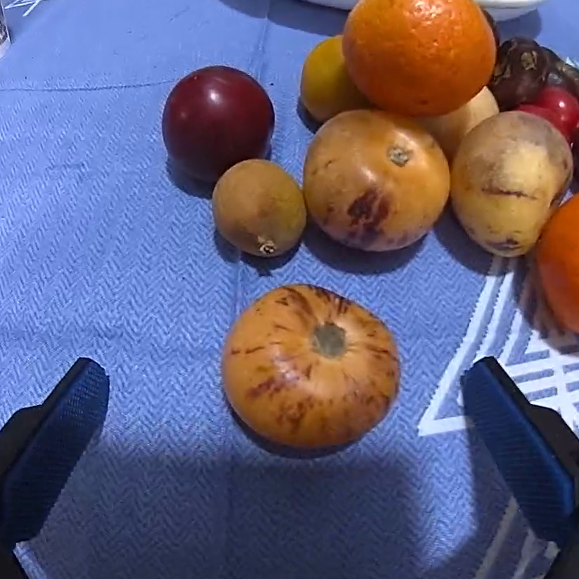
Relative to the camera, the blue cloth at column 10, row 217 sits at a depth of 0.14 meters.
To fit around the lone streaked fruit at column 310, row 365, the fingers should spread 0.04 meters.
